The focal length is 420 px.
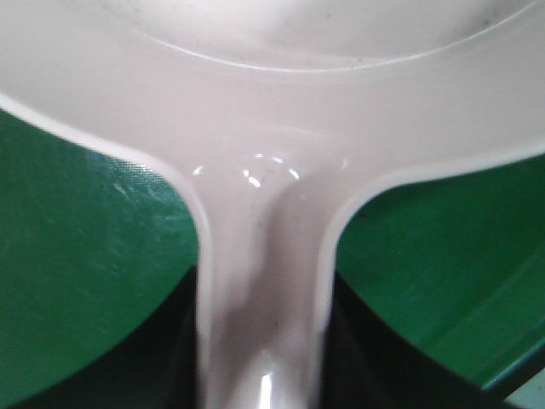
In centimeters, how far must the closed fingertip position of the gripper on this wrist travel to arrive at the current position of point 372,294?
8.5

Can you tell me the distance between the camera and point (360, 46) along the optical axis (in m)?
0.138

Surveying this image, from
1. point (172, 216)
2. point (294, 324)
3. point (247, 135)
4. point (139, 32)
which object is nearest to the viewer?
point (294, 324)

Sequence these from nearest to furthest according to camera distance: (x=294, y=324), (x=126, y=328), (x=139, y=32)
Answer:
(x=294, y=324) < (x=139, y=32) < (x=126, y=328)

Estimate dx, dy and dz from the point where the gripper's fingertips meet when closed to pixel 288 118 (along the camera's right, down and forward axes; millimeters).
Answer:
(8, -50, 0)

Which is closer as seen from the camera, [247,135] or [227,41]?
[247,135]

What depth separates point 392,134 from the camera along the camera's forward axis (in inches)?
4.36

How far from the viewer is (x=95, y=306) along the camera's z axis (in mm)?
207

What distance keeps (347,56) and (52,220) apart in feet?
0.464

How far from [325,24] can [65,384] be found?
0.119 metres

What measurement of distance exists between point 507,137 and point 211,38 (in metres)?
0.093

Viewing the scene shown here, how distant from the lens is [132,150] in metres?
0.105

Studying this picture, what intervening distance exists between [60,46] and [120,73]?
16 millimetres

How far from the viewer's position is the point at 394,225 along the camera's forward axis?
172 mm

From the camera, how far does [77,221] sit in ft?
0.611

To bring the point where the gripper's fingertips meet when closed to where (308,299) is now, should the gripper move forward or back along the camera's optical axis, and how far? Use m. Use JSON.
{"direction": "back", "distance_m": 0.018}

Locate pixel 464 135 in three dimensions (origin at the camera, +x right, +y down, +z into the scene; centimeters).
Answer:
(5.4, -1.3, 11.1)

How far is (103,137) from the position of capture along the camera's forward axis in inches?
4.26

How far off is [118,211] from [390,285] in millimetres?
122

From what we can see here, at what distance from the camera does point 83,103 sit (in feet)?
0.358

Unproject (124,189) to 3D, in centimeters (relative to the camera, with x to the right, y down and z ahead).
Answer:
(-5.6, 0.2, 17.6)

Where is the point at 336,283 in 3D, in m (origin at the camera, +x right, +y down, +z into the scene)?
(0.019, 0.024, 0.103)

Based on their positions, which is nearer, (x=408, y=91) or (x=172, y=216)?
(x=408, y=91)

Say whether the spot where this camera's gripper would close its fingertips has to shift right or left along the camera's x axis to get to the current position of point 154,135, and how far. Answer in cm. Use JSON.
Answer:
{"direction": "left", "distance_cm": 2.8}

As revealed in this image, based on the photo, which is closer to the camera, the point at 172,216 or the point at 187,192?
the point at 187,192

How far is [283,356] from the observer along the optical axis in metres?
0.082

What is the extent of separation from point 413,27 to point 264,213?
80mm
